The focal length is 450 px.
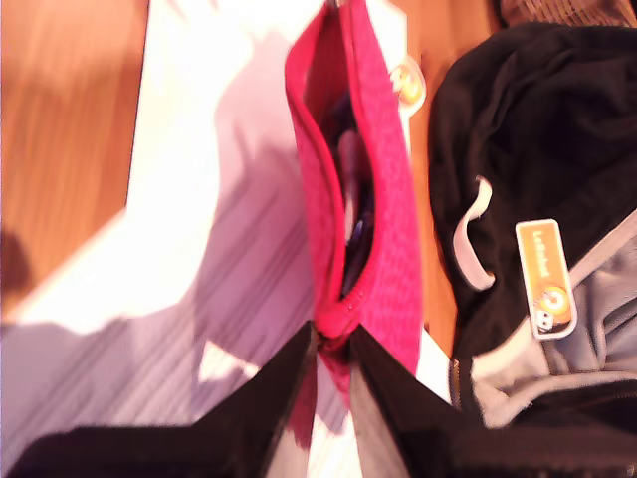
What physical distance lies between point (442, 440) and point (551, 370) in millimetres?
379

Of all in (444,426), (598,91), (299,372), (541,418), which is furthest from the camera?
(598,91)

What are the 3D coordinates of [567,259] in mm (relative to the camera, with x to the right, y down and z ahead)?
(213, 16, 397)

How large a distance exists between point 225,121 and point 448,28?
29.8cm

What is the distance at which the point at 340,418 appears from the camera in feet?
0.85

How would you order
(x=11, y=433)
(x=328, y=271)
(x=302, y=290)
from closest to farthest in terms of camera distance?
1. (x=328, y=271)
2. (x=11, y=433)
3. (x=302, y=290)

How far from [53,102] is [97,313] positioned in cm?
9.4

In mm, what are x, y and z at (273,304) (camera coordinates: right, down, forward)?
(-28, 34, 246)

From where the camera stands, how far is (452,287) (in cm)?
35.9

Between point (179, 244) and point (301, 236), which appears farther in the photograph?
point (301, 236)

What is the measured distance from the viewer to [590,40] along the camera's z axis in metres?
0.41

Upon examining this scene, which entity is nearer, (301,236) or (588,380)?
(301,236)

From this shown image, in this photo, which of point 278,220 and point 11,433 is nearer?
point 11,433

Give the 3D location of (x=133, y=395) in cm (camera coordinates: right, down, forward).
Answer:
(-8.2, 6.6, 19.4)

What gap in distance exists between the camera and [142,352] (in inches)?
7.89

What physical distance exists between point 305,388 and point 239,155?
0.583ft

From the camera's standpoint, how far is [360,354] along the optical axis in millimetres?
108

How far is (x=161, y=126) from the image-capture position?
0.751 feet

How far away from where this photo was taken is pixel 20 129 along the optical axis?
0.19 m

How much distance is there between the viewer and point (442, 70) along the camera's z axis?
42.2 cm

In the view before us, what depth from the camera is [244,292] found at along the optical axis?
0.24 metres

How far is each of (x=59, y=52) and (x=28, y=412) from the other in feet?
0.51

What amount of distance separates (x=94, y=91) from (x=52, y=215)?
6.3 cm
